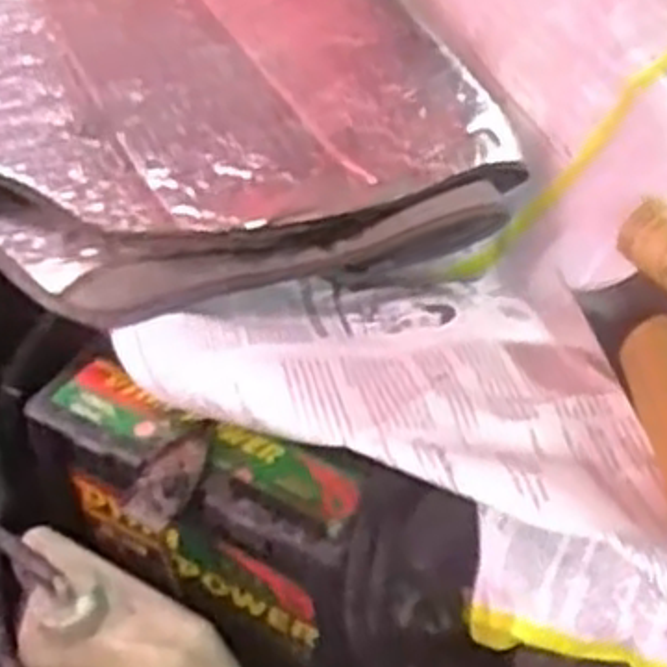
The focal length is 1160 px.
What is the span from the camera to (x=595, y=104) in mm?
834

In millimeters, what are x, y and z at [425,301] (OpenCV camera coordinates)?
(61, -22, 771)

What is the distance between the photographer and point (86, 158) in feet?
2.816

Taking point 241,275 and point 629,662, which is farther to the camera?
point 241,275

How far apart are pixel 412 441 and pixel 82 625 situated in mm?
244

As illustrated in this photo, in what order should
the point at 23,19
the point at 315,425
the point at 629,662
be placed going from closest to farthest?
the point at 629,662 → the point at 315,425 → the point at 23,19

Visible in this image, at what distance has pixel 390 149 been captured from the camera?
83.9 cm

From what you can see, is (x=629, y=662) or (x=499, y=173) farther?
(x=499, y=173)

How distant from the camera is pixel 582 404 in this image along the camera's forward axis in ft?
2.122

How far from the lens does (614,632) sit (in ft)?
1.894

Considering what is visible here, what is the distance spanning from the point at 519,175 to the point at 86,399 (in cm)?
32.5

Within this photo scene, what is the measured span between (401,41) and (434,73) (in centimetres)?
4.8

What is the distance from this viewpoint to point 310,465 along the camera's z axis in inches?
28.00

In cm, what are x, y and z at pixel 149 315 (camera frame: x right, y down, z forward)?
(-11.2, -1.3, 74.5)

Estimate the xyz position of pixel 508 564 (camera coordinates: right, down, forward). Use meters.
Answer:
(0.092, 0.119, 0.614)

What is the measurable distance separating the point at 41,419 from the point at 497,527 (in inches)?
11.95

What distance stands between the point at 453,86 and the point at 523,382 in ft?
0.984

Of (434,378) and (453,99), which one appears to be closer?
(434,378)

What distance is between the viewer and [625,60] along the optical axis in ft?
2.648

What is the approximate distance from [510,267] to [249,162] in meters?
0.203

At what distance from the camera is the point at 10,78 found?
3.004 feet

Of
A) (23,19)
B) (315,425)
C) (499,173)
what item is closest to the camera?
(315,425)

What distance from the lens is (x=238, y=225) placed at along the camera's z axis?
2.549ft
